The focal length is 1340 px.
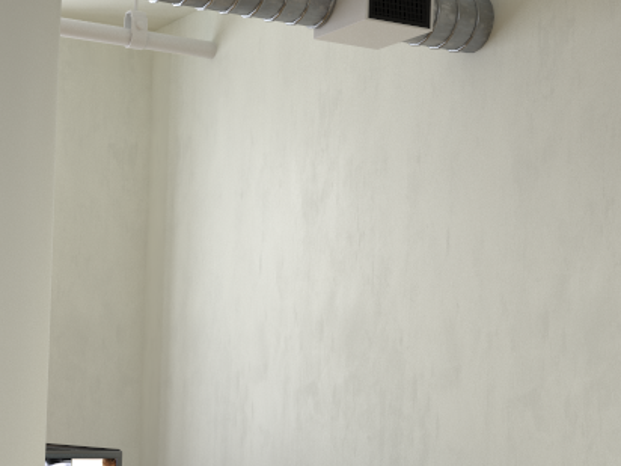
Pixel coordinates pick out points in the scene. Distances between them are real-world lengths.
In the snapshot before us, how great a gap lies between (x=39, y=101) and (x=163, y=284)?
7.19 meters

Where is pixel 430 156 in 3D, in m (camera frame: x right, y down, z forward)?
(0.66, -0.42, 7.76)

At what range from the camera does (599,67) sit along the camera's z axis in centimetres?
673

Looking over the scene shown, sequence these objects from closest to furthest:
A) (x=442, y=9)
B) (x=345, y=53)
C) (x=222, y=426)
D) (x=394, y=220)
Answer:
(x=442, y=9)
(x=394, y=220)
(x=345, y=53)
(x=222, y=426)

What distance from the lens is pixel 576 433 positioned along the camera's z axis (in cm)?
661

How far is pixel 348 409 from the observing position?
8.21 m

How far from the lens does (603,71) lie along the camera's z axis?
22.0ft

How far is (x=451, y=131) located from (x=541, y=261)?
1061mm

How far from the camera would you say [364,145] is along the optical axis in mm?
8314

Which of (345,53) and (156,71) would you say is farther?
(156,71)

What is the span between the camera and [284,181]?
906 centimetres

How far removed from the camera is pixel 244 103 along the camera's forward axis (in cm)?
959

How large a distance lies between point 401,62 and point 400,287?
1320 mm

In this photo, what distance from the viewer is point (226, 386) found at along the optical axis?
9.48 metres

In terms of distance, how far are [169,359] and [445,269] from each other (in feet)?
11.0

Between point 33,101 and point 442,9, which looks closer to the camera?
point 33,101

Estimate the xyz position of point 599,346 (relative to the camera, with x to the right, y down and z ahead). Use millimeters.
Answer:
(1350, 545, 6551)

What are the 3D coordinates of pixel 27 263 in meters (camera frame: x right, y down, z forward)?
(-0.70, 0.07, 3.25)

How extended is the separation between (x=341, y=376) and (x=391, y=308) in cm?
63

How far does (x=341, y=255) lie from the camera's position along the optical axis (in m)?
8.42

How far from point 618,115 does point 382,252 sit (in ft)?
6.25

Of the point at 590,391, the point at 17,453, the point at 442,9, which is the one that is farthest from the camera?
the point at 442,9

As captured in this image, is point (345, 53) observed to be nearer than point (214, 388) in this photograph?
Yes
